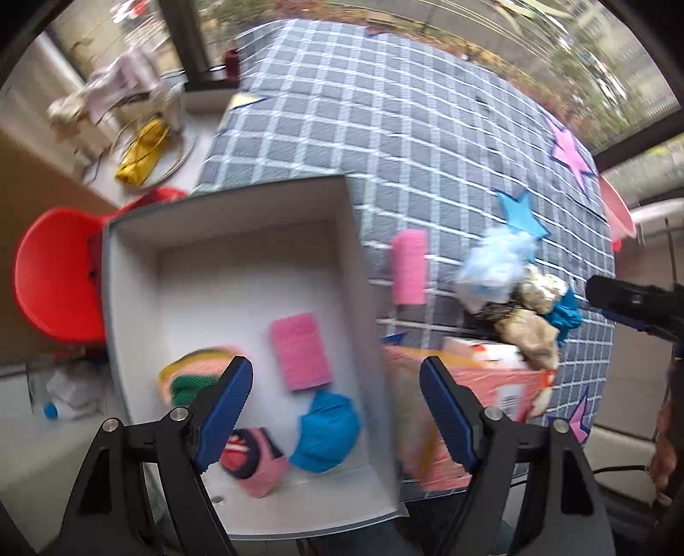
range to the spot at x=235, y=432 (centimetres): 22.5
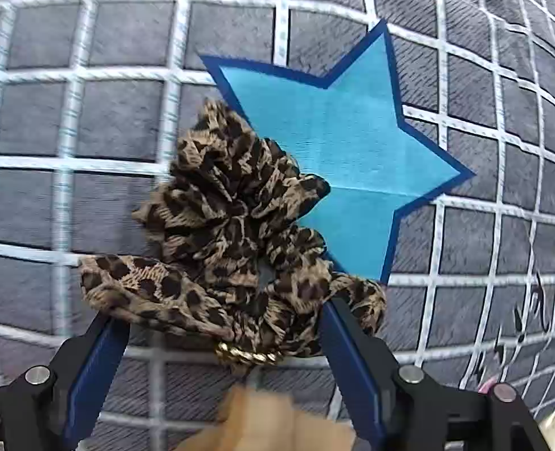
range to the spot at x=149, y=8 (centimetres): 9.5
